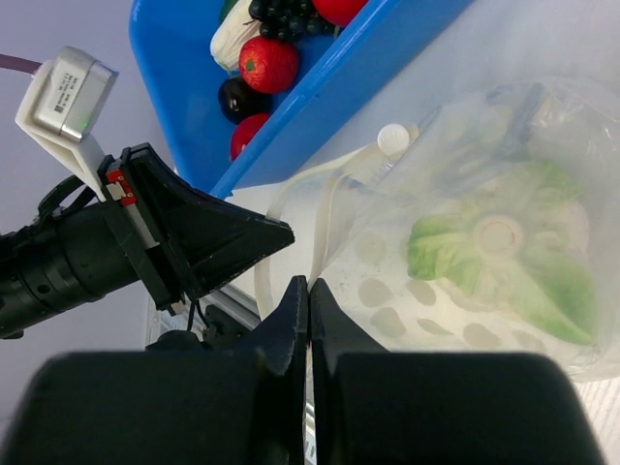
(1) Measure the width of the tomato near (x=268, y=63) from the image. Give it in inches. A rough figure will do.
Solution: That'd be about 3 inches.
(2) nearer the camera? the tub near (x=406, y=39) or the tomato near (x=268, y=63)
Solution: The tub is closer to the camera.
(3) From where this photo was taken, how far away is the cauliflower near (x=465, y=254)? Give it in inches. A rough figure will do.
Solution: Approximately 13 inches.
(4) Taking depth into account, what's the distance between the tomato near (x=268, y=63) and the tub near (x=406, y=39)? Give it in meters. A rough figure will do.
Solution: The distance is about 0.17 meters.
